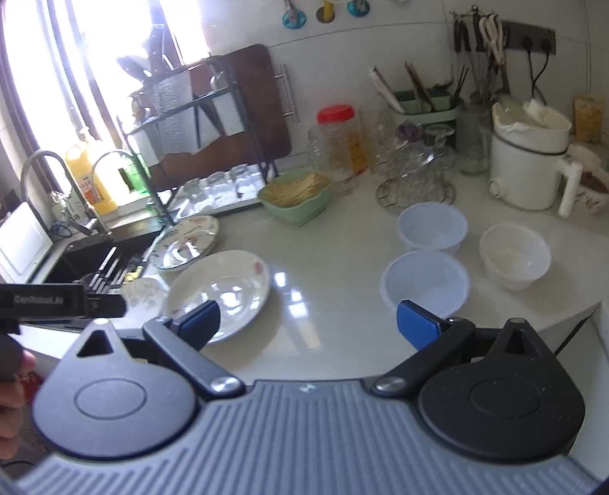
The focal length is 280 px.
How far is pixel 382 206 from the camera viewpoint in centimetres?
55.6

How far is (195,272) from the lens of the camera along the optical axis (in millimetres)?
490

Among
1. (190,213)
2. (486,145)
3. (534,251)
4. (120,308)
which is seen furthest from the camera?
(190,213)

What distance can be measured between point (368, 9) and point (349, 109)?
26.7cm

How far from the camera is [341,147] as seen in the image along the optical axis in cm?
58.9

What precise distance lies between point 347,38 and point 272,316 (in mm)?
627

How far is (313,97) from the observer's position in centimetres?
64.0

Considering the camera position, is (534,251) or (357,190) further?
(357,190)

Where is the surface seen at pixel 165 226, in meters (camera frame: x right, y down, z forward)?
(-0.412, -0.020, 0.734)

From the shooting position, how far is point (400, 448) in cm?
3.6

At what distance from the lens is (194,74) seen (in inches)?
19.41

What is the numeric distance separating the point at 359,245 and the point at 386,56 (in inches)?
18.69

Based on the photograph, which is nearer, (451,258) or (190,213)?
(451,258)

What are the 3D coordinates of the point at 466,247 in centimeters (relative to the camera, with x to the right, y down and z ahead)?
(26.6, 2.3, 41.8)

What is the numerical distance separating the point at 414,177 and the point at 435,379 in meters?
0.45

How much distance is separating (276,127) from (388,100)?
271 mm

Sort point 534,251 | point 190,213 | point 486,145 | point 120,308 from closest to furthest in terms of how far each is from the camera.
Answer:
point 120,308 < point 534,251 < point 486,145 < point 190,213

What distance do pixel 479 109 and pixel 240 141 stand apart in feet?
1.86

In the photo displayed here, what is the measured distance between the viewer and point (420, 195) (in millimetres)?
455

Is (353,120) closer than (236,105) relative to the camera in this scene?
No

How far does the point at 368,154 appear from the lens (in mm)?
657

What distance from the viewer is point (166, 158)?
65.3cm

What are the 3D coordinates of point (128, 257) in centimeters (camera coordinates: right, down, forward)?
(-59.2, 7.7, 78.8)
